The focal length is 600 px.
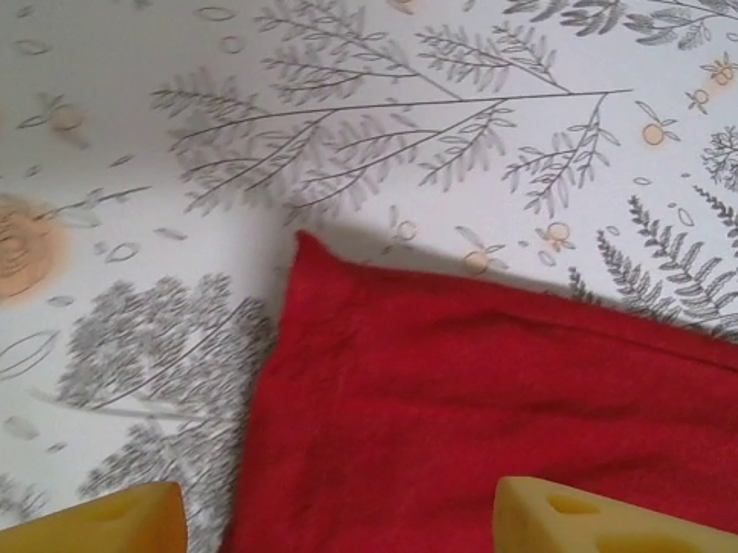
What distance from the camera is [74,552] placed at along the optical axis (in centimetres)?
6.8

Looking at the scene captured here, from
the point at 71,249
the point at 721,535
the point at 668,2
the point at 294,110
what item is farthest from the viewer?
the point at 668,2

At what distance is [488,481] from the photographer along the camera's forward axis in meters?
0.19

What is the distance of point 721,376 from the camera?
0.726 feet

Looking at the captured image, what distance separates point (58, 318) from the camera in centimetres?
16.7

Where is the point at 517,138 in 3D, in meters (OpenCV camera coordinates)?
(0.052, -0.048, 0.214)

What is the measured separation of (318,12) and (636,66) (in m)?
0.12

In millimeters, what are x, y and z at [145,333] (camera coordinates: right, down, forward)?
(-67, 17, 173)

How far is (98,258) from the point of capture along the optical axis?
0.17 m

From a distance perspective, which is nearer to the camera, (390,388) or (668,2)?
(390,388)

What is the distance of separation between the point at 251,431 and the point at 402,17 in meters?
0.15

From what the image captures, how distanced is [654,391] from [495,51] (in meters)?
0.13

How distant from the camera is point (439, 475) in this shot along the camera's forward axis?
0.19m

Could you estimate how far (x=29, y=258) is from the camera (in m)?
0.17

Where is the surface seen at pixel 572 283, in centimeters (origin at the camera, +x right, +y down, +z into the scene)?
(7.1, 0.3, 21.4)

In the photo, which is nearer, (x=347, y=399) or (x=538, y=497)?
(x=538, y=497)

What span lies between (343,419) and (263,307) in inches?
1.65

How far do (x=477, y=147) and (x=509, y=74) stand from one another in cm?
3.1

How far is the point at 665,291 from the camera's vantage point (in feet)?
0.74

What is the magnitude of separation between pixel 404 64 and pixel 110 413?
0.480 ft

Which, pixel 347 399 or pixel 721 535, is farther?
pixel 347 399

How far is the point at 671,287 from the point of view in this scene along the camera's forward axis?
22.5 centimetres

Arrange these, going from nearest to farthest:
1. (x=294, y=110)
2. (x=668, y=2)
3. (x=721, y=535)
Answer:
(x=721, y=535) < (x=294, y=110) < (x=668, y=2)
